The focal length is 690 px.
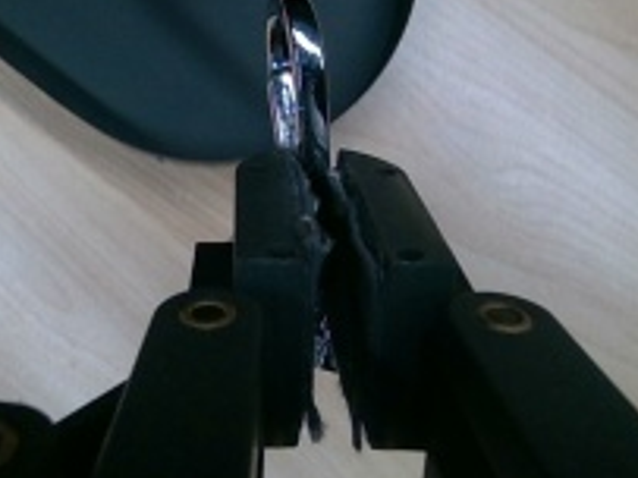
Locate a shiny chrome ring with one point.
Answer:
(297,70)

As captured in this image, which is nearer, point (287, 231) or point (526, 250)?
point (287, 231)

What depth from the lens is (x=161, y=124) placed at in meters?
0.262

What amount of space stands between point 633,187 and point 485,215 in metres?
0.063

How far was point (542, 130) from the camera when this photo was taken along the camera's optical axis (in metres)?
0.284

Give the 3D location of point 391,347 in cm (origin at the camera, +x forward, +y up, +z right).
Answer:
(8.2, -1.2, 0.8)

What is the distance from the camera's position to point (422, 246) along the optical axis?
0.083 m

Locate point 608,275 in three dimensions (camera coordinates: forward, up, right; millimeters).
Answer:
(289, -14, 116)

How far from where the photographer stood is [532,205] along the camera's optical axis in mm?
284

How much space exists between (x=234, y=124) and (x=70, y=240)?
7.9 centimetres

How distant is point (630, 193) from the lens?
0.289m

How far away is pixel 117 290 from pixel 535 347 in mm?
218

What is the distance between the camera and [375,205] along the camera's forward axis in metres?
0.093

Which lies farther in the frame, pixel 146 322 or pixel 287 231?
pixel 146 322

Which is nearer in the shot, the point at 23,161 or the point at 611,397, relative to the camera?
the point at 611,397

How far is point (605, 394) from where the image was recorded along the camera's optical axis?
6.5cm

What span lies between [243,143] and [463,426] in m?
0.205

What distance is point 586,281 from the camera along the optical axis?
0.287 meters
